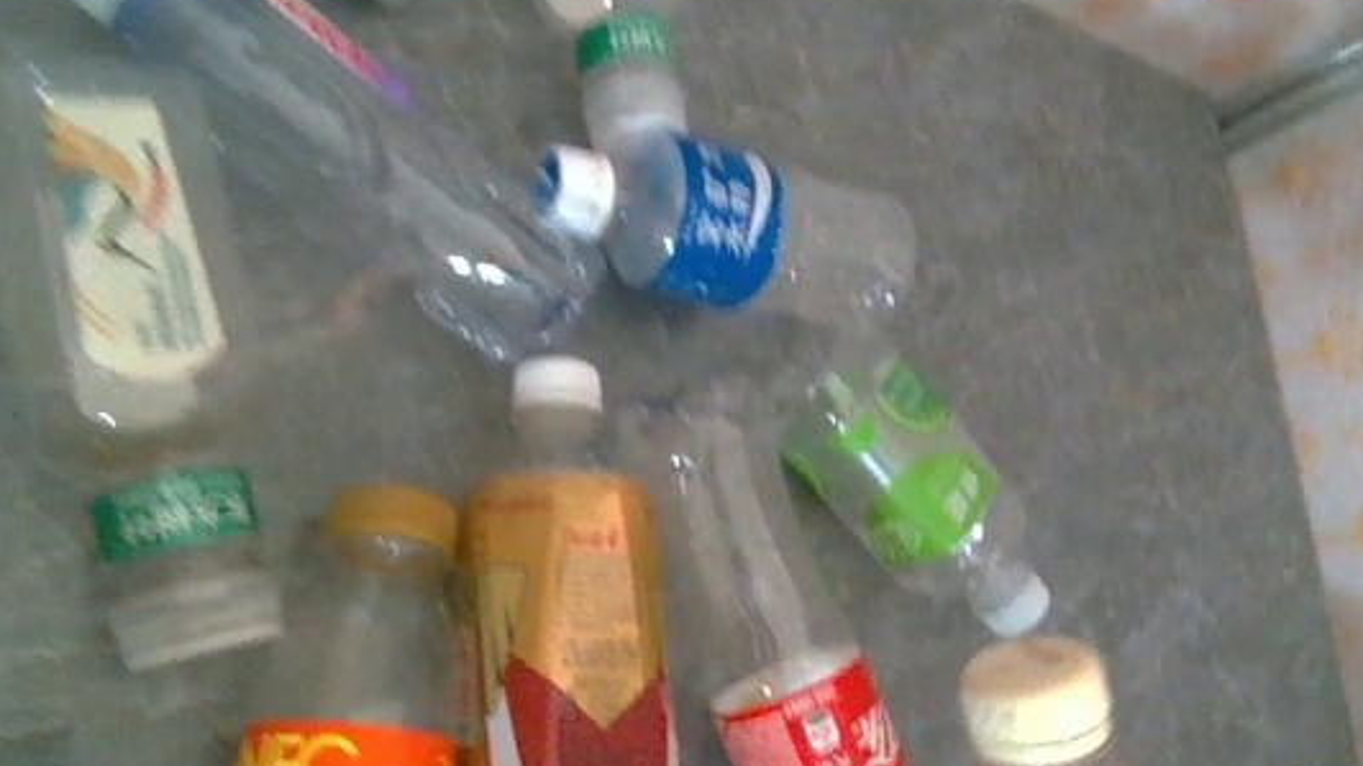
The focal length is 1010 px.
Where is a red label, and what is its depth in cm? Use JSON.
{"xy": [813, 749], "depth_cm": 35.3}
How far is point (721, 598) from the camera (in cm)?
37.8
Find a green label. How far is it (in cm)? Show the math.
Location: (170, 511)
Edge pixels: (165, 472), (180, 547)
Apparent span = √((180 − 165)² + (547 − 472)²) = 76 px
True span ≈ 2.0 cm
Depth = focal length × true span / apparent span = 1010 × 2.0 / 76 = 26.6 cm
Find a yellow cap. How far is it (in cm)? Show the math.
Location: (403, 511)
Edge pixels: (334, 502), (457, 525)
Apparent span = √((457 − 334)² + (525 − 502)²) = 125 px
True span ≈ 3.7 cm
Depth = focal length × true span / apparent span = 1010 × 3.7 / 125 = 29.9 cm
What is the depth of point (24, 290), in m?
0.25
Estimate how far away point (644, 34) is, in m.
0.40
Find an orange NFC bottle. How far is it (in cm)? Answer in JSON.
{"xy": [347, 754], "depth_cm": 26.3}
